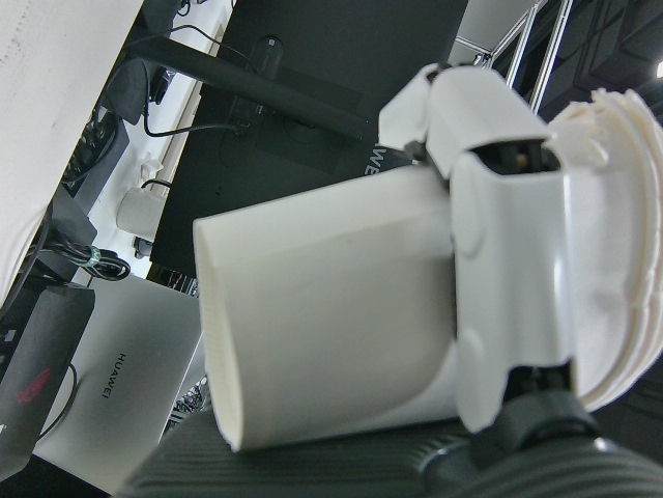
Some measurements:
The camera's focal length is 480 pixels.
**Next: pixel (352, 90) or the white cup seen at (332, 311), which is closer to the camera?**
The white cup seen at (332, 311) is the nearer one.

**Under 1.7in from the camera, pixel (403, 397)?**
nope

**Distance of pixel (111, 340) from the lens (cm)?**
Around 76.7cm.

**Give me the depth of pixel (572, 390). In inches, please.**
Roughly 3.1in.

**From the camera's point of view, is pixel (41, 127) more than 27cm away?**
yep

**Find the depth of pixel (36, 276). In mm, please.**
Looks like 569mm.

